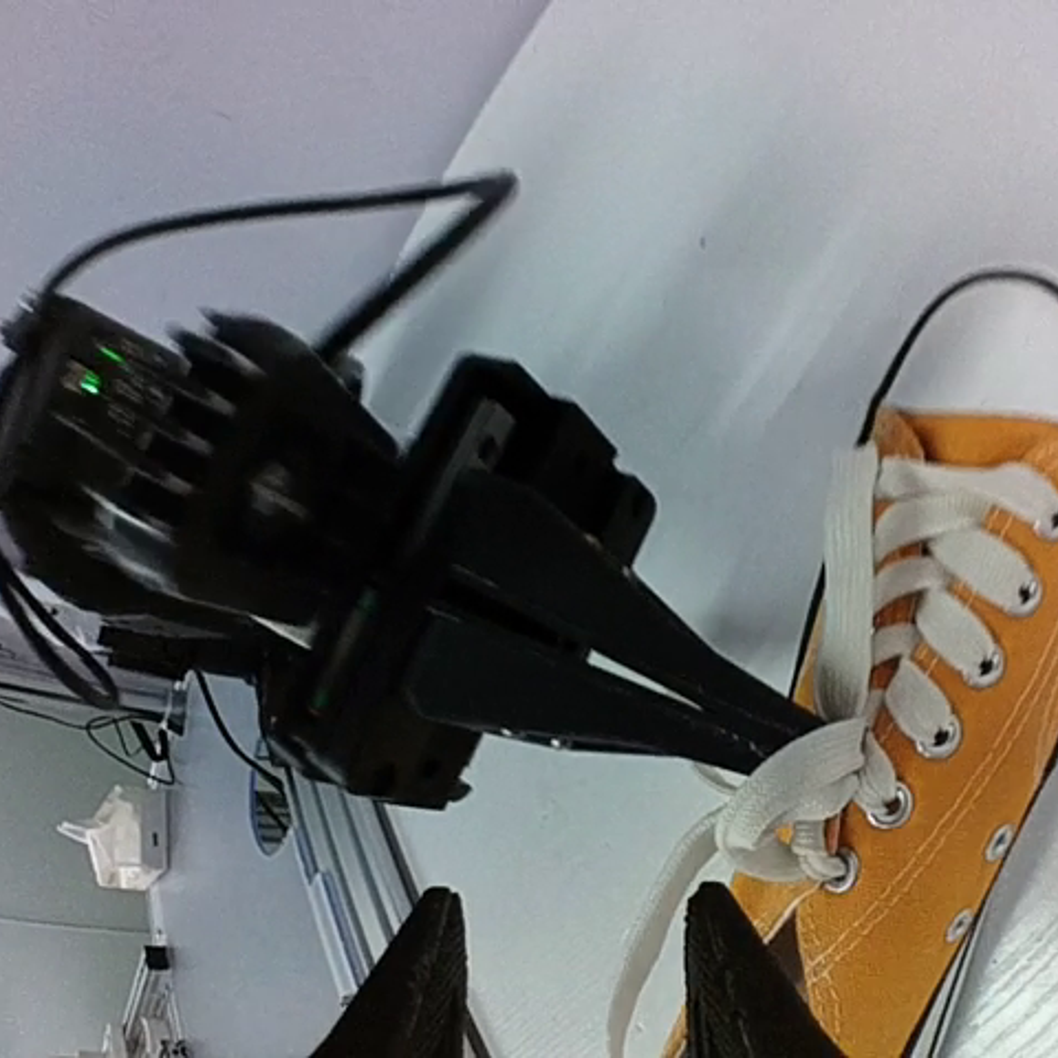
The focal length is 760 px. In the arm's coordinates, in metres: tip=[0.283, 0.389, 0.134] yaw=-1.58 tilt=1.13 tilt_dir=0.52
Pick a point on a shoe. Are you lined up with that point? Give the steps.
Shoe: at (992, 501)
Where the gripper would land, going straight down: (826, 882)
Gap right in the image ≈ 0.043 m
Gap up in the image ≈ 0.071 m
Image right, in the arm's axes = (cos(yaw), sin(yaw)) = (cos(-1.58), sin(-1.58)) = (-0.009, -1.000)
Image up, in the arm's axes = (-sin(yaw), cos(yaw)) = (1.000, -0.009)
Move = gap right × image right + gap up × image up = 0.043 × (-0.009, -1.000) + 0.071 × (1.000, -0.009) = (0.071, -0.044) m
New position = tip + move = (0.283, 0.389) + (0.071, -0.044) = (0.354, 0.345) m
Length of the move = √(0.071² + (-0.044)²) = 0.084 m
Lined up (within 0.02 m)? 0.084 ≥ 0.02, so no
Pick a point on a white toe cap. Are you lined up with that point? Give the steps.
White toe cap: at (1001, 347)
Where the gripper would land, going straight down: (826, 882)
Gap right in the image ≈ 0.055 m
Gap up in the image ≈ 0.109 m
Image right, in the arm's axes = (cos(yaw), sin(yaw)) = (cos(-1.58), sin(-1.58)) = (-0.009, -1.000)
Image up, in the arm's axes = (-sin(yaw), cos(yaw)) = (1.000, -0.009)
Move = gap right × image right + gap up × image up = 0.055 × (-0.009, -1.000) + 0.109 × (1.000, -0.009) = (0.109, -0.056) m
New position = tip + move = (0.283, 0.389) + (0.109, -0.056) = (0.392, 0.333) m
Length of the move = √(0.109² + (-0.056)²) = 0.123 m
Lined up (within 0.02 m)? 0.123 ≥ 0.02, so no
